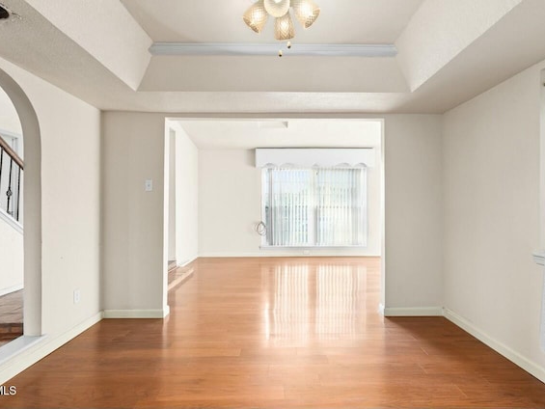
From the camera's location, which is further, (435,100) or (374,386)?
(435,100)

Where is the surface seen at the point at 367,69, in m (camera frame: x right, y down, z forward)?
(0.84, -1.18, 3.16)

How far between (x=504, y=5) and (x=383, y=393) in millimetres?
2289

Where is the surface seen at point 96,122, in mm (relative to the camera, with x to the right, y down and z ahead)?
(-1815, -852, 3608)

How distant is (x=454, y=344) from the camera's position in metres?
3.08

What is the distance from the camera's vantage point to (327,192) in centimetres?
810

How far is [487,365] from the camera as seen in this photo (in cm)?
270

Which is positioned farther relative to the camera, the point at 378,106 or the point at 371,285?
the point at 371,285

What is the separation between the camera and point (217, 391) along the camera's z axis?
2263 millimetres

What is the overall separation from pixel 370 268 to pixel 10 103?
649cm

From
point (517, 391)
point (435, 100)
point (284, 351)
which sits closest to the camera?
point (517, 391)

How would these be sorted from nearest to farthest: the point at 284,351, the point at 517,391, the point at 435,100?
the point at 517,391, the point at 284,351, the point at 435,100

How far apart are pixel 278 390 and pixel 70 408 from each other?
4.08ft

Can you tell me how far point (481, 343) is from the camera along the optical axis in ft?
10.2

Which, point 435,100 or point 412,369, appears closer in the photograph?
point 412,369

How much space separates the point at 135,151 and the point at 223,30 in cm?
164

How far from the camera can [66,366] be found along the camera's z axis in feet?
8.46

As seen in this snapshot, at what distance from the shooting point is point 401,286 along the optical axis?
3877mm

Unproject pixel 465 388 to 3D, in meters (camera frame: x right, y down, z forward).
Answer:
(1.24, 1.19, 2.35)

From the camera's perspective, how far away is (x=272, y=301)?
14.4 ft

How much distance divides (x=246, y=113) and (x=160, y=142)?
38.1 inches

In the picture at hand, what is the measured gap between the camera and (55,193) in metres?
2.89

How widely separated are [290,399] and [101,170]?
114 inches
